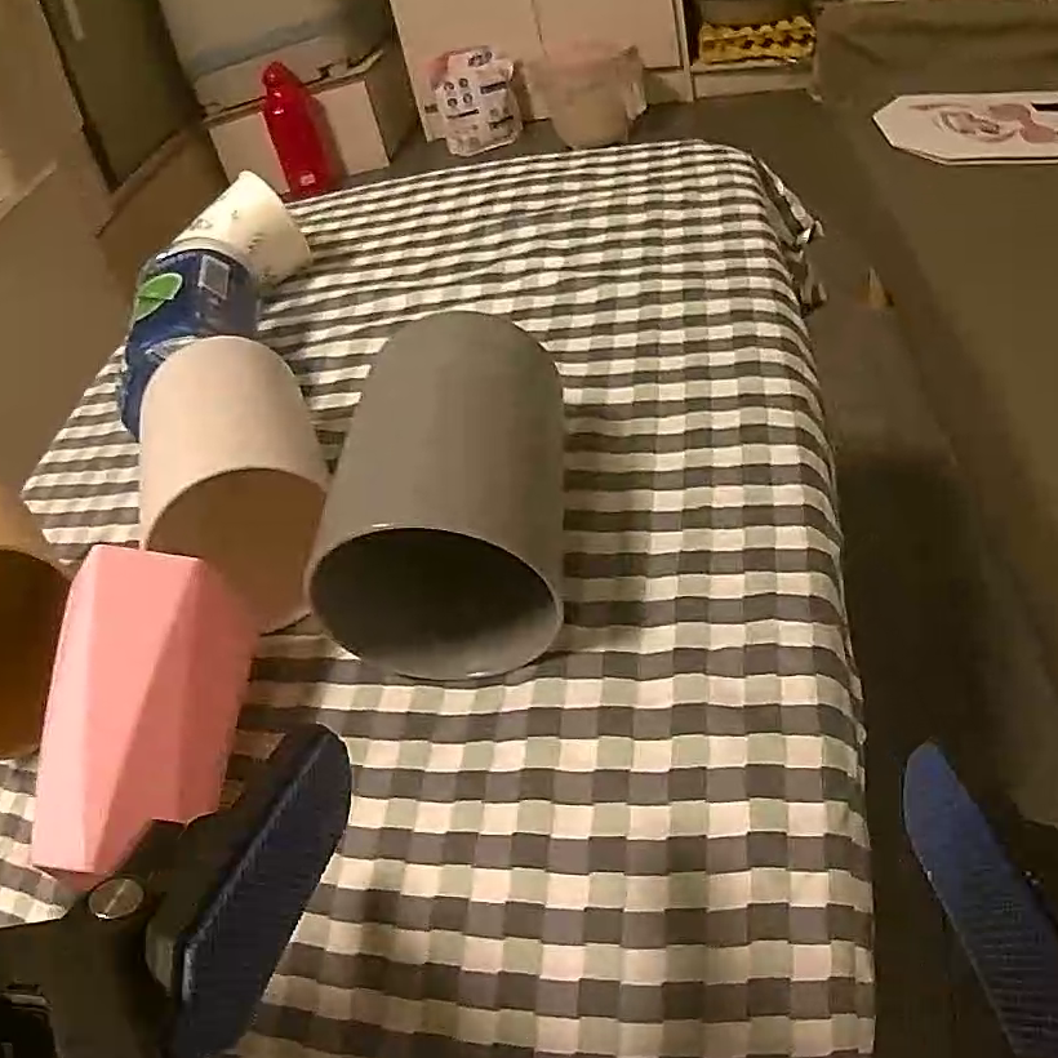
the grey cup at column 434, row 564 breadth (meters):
0.06
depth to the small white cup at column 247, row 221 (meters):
0.37
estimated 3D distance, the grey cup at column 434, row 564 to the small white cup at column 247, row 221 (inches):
10
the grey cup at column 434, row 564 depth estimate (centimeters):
25
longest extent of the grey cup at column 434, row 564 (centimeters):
11
